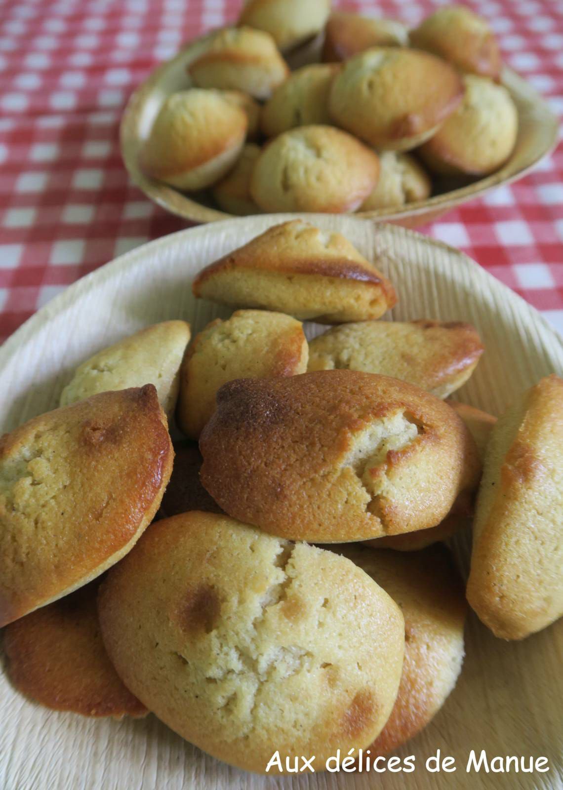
Prompt: The golden brown madeleine @ (253, 642) width?
(A) 0.022 metres
(B) 0.047 metres
(C) 0.099 metres
Response: B

